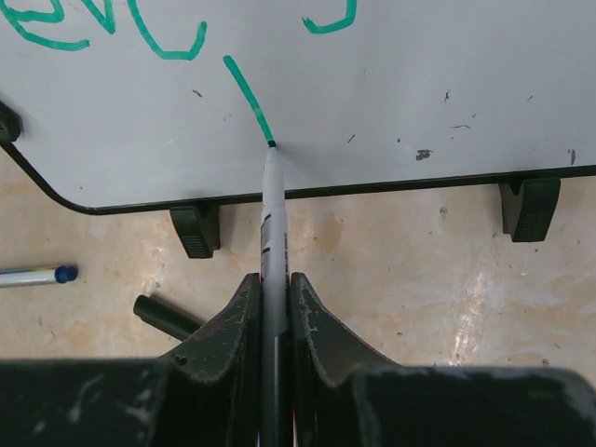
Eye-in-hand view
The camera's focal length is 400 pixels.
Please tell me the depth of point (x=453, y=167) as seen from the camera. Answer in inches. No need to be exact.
7 in
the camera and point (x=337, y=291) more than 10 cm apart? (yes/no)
Yes
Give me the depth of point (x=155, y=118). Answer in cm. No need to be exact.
16 cm
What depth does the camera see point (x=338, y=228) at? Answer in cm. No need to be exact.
21 cm
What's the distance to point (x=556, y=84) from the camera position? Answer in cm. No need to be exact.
14 cm
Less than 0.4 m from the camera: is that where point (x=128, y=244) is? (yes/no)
Yes
